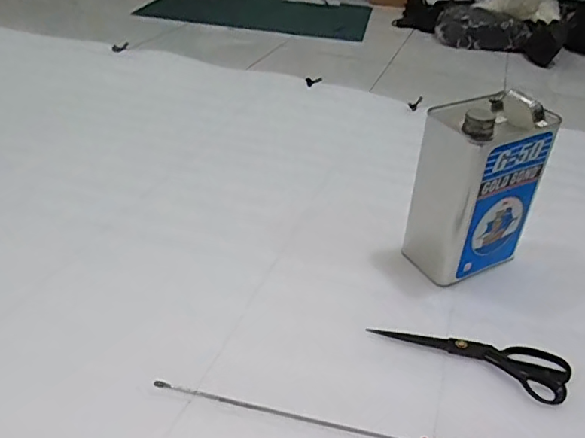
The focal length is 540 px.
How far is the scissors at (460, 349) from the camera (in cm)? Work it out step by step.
Opposite edges: (371, 329), (558, 405)
Real span parallel to the image plane ≈ 25.2 cm
Span in the image = sqrt((558 - 371)^2 + (405 - 329)^2) = 202 px
Depth = focal length * real span / span in the image = 540 * 25.2 / 202 = 67.4 cm
